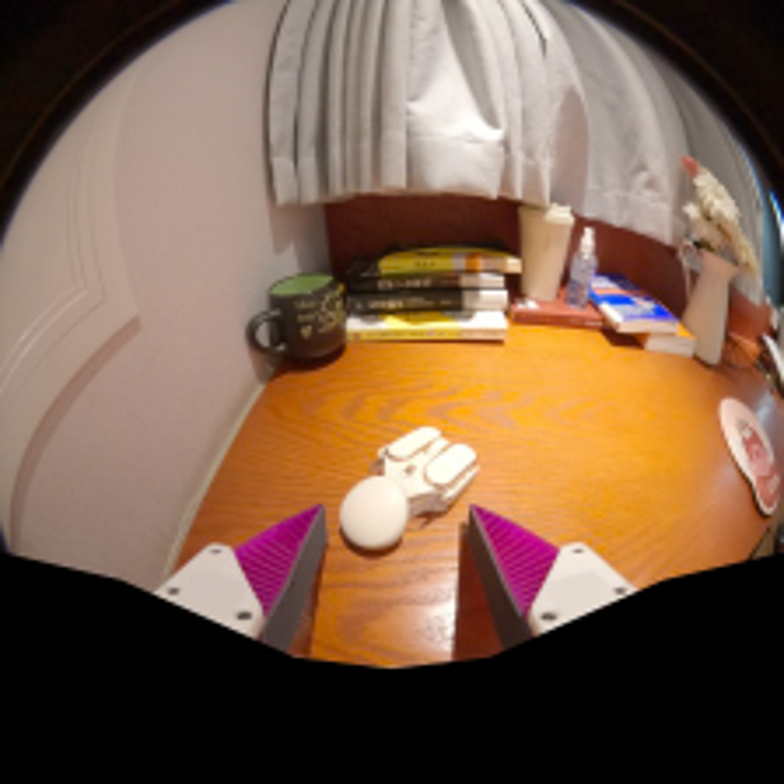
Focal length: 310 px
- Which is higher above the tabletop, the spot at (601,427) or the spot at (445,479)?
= spot at (445,479)
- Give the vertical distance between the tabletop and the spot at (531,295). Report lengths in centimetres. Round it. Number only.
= 3
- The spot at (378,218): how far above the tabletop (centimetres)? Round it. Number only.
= 14
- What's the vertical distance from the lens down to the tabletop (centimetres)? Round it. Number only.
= 20
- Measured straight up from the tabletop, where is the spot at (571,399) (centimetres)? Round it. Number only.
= 0
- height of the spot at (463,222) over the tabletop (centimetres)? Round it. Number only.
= 13
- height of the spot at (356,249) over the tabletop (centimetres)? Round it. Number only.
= 8
